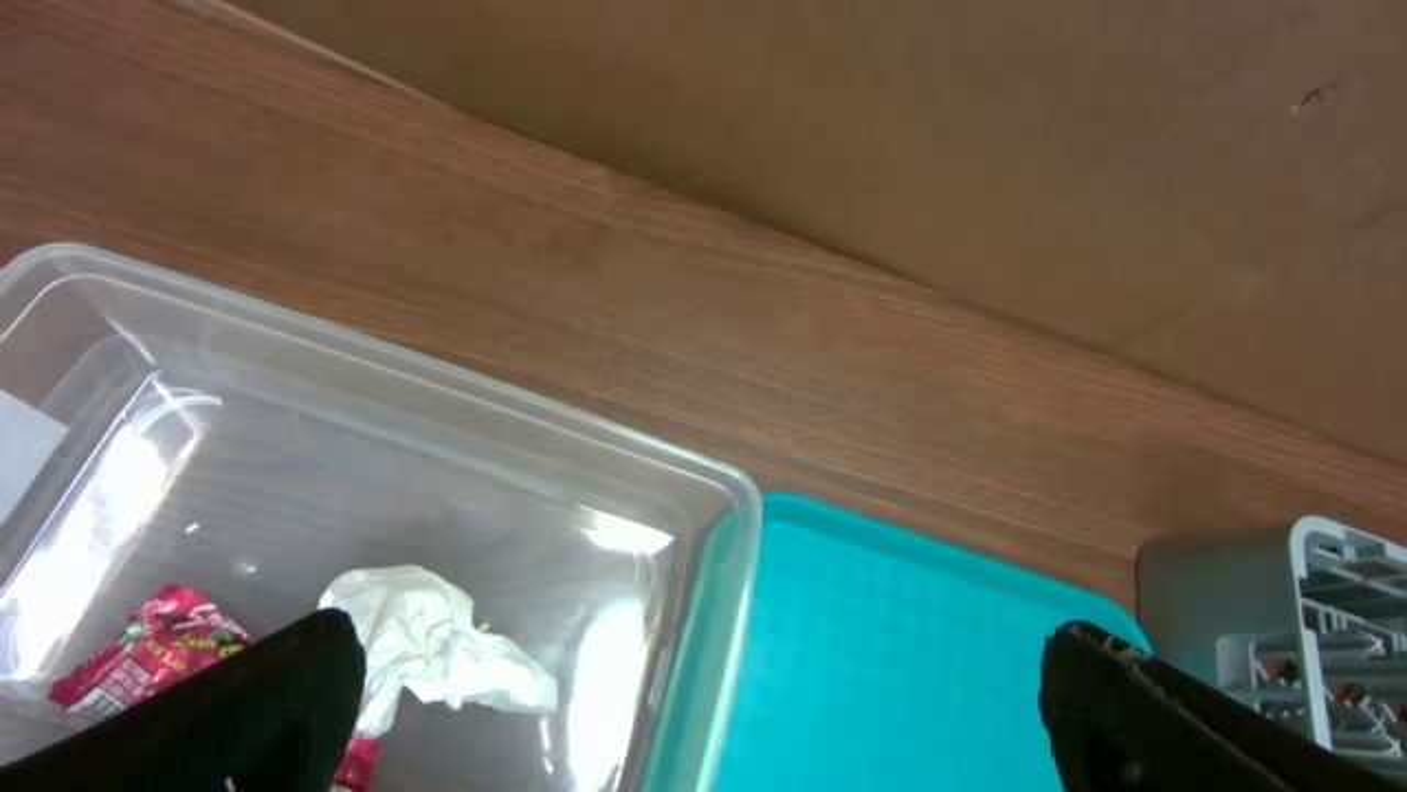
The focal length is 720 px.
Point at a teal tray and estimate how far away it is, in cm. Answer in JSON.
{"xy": [902, 628], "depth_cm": 42.6}
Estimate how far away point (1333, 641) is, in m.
0.47
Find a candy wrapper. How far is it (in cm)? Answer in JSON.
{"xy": [183, 636], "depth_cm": 30.4}
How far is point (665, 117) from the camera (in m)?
0.45
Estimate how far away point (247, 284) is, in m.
0.40
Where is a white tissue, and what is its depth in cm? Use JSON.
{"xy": [456, 663], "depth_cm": 31.9}
